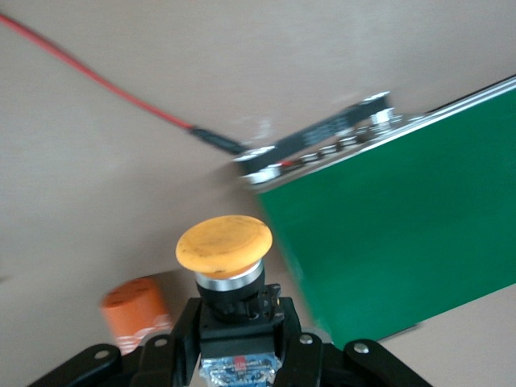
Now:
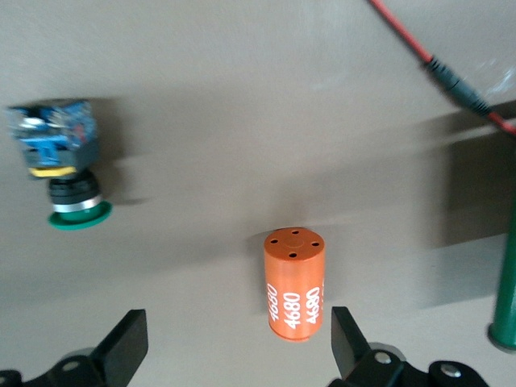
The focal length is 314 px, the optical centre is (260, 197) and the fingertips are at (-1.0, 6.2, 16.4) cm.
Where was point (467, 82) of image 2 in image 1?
[233, 136]
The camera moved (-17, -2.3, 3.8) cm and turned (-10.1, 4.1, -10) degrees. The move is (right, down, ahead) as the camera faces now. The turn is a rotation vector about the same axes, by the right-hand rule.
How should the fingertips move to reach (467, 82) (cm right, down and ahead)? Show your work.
In image 1: (233, 136)
Lens distortion: small
Corrected for the turn = (233, 136) rotated by (10.1, -4.1, 10) degrees = (225, 69)
Shift in x = 225 - 467 = -242 px
Pixels from centre = 225 - 260 = -35 px
Depth = (focal length * move right - pixels from centre * move ahead) / shift = (314 * (-17) - (-35) * 3.8) / (-242) = (-5338 - (-133)) / (-242) = -5205 / (-242) = 21.5 cm
Right of the camera ~ 14.4 cm
Down from the camera ~ -7.9 cm
From the fingertips = (right, down, depth) - fingertips = (14.4, -7.9, 21.5) - (-1.0, 6.2, 16.4) = (15.4, -14.1, 5.1) cm
Between the fingers? no
